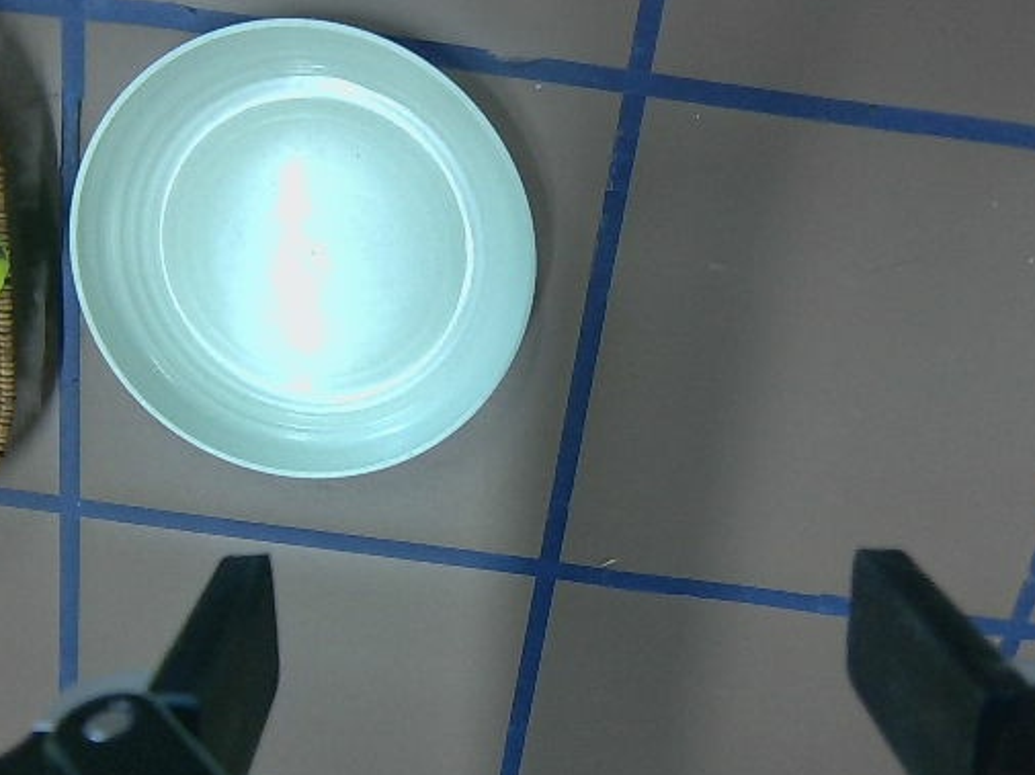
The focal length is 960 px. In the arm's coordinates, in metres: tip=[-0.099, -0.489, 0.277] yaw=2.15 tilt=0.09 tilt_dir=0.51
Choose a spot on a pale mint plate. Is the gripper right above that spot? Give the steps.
Pale mint plate: pixel (300, 245)
Going straight down, the gripper lands at: (535, 253)
Gap right in the image ≈ -0.102 m
Gap up in the image ≈ 0.002 m
Image right, in the arm's axes = (cos(yaw), sin(yaw)) = (cos(2.15), sin(2.15)) = (-0.547, 0.837)
Image up, in the arm's axes = (-sin(yaw), cos(yaw)) = (-0.837, -0.547)
Move = gap right × image right + gap up × image up = -0.102 × (-0.547, 0.837) + 0.002 × (-0.837, -0.547) = (0.054, -0.086) m
Goal = tip + move = (-0.099, -0.489) + (0.054, -0.086) = (-0.045, -0.575) m
Length of the move = √(0.054² + (-0.086)²) = 0.102 m
Lined up (within 0.02 m)? 0.102 ≥ 0.02, so no
